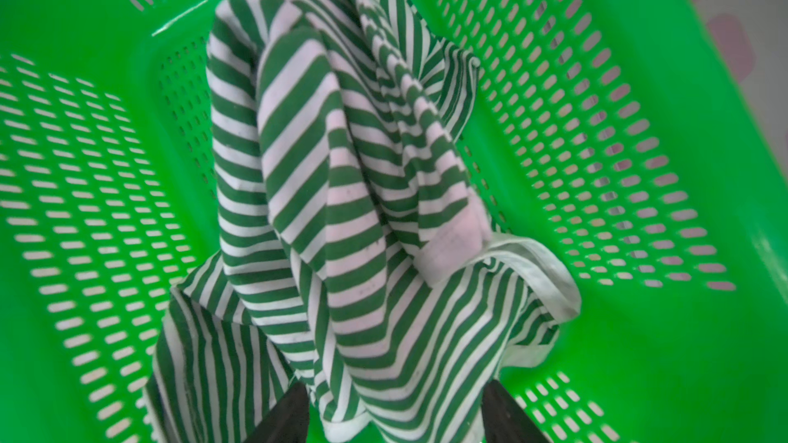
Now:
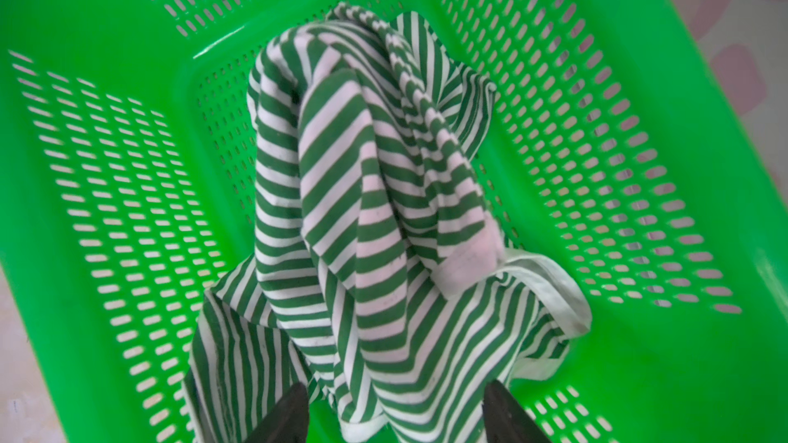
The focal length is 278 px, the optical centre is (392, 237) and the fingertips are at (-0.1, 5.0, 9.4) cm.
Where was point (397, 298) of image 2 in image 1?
[375, 287]
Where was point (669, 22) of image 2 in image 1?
out of view
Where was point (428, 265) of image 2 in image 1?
[410, 252]
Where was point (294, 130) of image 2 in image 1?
[253, 101]
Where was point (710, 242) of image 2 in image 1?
[704, 217]
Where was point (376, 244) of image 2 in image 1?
[348, 227]
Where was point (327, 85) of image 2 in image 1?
[284, 44]
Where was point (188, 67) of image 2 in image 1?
[146, 46]
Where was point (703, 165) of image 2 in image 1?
[697, 134]
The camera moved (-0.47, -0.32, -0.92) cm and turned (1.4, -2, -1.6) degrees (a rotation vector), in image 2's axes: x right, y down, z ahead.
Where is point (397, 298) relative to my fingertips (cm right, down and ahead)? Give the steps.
Match in image 1: (375, 287)
Lens distortion: small
Without the rotation = (375, 287) rotated by (-1.4, 2, 1.6) degrees = (383, 294)
Parallax in x = 383 - 397 = -14 px
Pixels from centre = 383 - 392 = -9 px
Depth = (focal length · move right - pixels from centre · move ahead) / parallax = (278 · (-0.47) - (-9) · (-0.92)) / (-14) = (-130.66 - 8.28) / (-14) = -138.94 / (-14) = 9.9 cm
Right of the camera ≈ 0.2 cm
Down from the camera ≈ 2.0 cm
From the fingertips = (right, down, depth) - fingertips = (0.2, 2.0, 9.9) - (-0.1, 5.0, 9.4) = (0.3, -3.0, 0.5) cm
If I closed now, would that point be between the fingertips? no
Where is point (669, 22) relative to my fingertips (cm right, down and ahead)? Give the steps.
Match in image 1: out of view, so can't triangulate
Estimated depth ≈ 9.8 cm
Right of the camera ≈ 9.8 cm
Down from the camera ≈ -7.2 cm
From the fingertips = (right, down, depth) - fingertips = (9.8, -7.2, 9.8) - (-0.1, 5.0, 9.4) = (9.9, -12.2, 0.4) cm
If I closed now, would that point be between the fingertips? no
